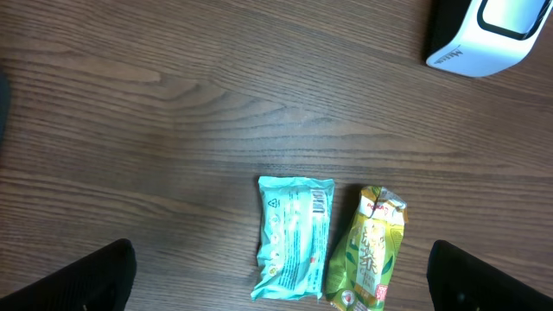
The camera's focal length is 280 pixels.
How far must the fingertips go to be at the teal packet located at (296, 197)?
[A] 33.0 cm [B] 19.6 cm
B
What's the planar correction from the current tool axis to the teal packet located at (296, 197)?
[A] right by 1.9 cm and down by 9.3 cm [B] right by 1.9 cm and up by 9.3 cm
A
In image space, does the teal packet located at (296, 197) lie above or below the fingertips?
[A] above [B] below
A
